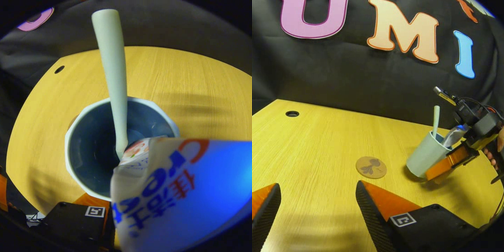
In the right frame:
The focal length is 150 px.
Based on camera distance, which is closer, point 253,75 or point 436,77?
point 253,75

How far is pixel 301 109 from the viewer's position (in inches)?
21.51

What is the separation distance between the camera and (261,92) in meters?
0.490

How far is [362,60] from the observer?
549 millimetres

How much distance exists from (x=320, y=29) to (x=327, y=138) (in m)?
0.470

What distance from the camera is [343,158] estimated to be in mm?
376

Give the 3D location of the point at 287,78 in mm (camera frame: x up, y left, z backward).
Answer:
(236, 366, -501)

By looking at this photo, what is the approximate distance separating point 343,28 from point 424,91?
473 mm

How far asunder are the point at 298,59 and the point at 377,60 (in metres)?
0.326

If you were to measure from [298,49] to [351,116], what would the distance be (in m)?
0.398

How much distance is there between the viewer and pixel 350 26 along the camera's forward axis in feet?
1.479

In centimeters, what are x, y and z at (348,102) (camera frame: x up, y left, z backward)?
(12.2, 12.9, -64.4)

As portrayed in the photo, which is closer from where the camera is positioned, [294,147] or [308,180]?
[308,180]

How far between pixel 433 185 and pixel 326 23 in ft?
2.357

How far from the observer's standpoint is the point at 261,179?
0.687ft

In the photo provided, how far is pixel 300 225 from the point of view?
17.1 centimetres

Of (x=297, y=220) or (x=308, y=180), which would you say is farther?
(x=308, y=180)

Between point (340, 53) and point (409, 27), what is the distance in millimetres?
348

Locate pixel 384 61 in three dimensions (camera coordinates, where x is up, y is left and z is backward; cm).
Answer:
(29.8, -5.0, -57.1)

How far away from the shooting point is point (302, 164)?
0.989 ft

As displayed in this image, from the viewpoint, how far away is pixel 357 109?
674 mm

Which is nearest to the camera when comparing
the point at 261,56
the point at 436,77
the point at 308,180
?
the point at 308,180

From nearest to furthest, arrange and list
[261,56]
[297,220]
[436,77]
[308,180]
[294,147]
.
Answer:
[297,220], [308,180], [294,147], [261,56], [436,77]
